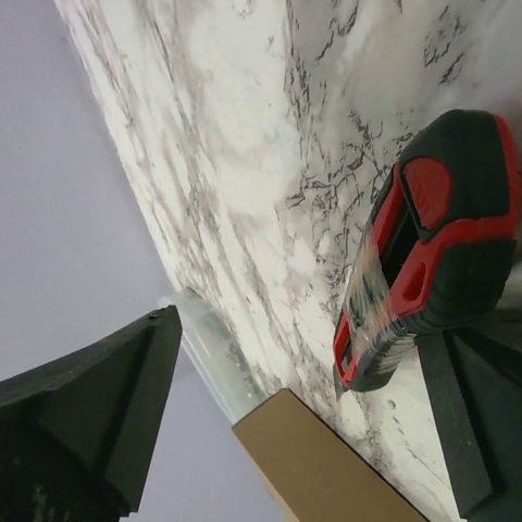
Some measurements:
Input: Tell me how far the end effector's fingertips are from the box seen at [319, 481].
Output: 217 mm.
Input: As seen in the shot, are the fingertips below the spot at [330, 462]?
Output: No.
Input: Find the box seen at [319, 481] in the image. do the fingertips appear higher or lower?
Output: Higher.
